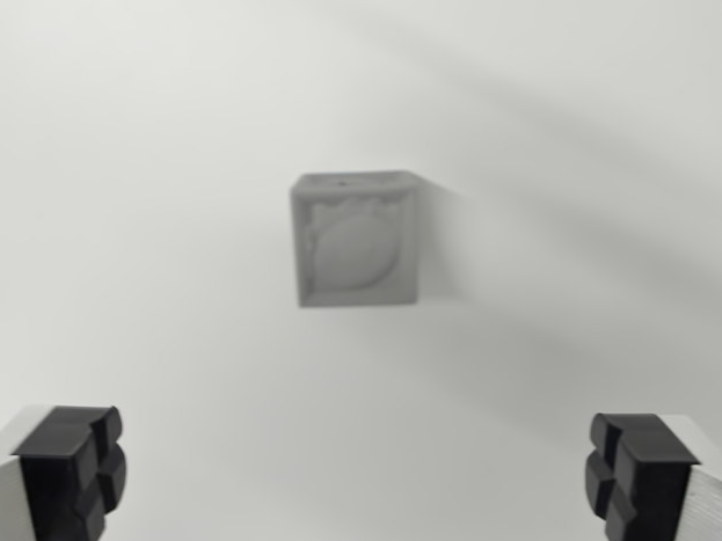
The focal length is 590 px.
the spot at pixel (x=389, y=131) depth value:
0.281 m
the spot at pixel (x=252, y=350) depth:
0.314 m
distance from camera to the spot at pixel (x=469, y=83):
0.275 m
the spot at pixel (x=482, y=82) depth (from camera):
0.275 m
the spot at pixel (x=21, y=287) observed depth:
0.305 m
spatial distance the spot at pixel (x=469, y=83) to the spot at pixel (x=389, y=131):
0.043 m
